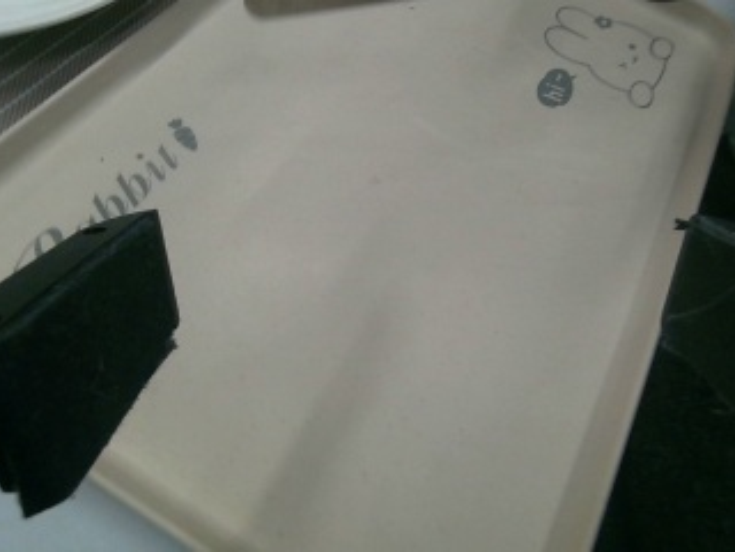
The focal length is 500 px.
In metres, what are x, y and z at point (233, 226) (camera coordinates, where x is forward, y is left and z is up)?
(0.209, 0.055, 0.020)

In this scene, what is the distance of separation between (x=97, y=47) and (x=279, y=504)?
22.7 centimetres

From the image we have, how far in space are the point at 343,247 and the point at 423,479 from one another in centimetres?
9.5

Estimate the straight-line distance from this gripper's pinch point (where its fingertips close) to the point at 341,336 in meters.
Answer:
0.091

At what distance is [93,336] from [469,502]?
142 mm

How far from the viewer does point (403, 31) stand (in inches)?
10.70

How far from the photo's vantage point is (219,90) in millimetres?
240

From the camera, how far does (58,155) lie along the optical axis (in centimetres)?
21.5

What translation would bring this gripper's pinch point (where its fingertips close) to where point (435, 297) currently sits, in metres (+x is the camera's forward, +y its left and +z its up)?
(0.096, -0.019, -0.013)

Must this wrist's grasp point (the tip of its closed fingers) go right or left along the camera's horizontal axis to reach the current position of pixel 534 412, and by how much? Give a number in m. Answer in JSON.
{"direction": "right", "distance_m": 0.054}

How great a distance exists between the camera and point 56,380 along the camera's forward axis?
64 mm

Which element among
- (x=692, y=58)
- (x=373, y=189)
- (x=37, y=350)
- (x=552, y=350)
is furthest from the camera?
(x=692, y=58)

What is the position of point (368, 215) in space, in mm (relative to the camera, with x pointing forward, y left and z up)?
(218, -1, 27)

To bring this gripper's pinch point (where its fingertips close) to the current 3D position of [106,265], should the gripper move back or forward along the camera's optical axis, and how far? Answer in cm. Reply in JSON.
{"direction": "back", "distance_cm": 3.5}

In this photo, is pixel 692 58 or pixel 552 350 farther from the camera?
pixel 692 58

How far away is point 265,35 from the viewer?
259 mm

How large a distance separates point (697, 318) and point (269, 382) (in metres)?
0.141

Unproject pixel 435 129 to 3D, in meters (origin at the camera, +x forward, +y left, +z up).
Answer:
(0.243, -0.033, 0.071)

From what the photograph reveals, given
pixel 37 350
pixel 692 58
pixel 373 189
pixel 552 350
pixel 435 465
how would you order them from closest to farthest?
pixel 37 350, pixel 435 465, pixel 552 350, pixel 373 189, pixel 692 58

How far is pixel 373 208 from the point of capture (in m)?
0.219

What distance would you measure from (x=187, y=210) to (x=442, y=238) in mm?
108

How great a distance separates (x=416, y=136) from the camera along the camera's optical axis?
0.787 ft

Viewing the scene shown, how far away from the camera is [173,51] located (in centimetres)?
24.7

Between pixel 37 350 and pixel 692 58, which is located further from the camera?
pixel 692 58

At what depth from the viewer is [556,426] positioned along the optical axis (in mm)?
184

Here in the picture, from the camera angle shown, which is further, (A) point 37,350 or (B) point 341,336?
(B) point 341,336

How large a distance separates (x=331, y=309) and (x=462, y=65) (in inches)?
6.18
